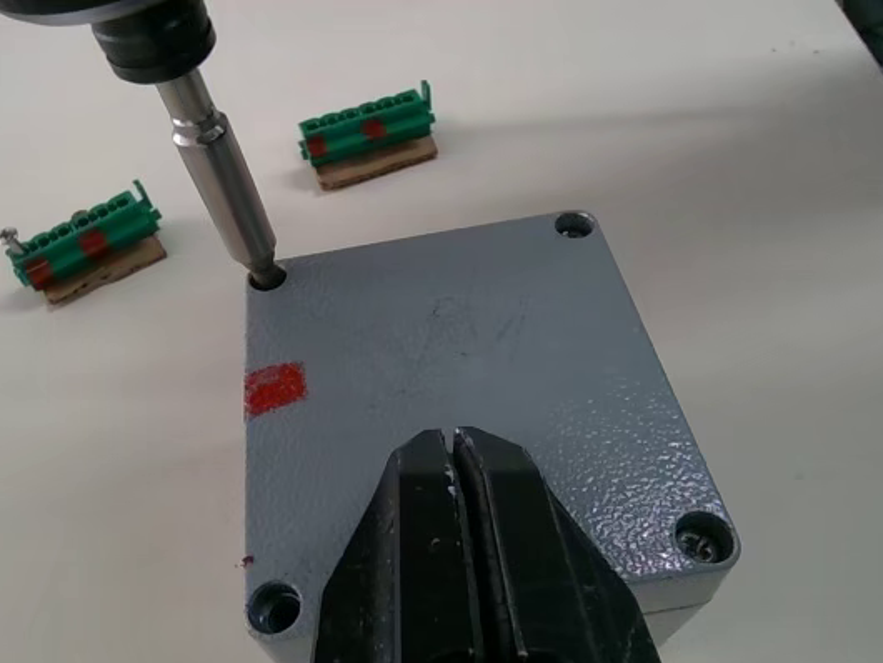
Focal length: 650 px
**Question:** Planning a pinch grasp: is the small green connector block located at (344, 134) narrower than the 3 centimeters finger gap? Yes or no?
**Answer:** Yes.

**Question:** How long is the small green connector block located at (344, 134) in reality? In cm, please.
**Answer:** 4.9 centimeters.

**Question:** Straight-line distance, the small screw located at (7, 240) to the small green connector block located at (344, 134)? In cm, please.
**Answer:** 11.6 centimeters.

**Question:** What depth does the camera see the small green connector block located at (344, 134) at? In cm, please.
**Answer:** 22.7 centimeters.

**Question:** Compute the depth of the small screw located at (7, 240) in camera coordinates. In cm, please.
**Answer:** 20.2 centimeters.

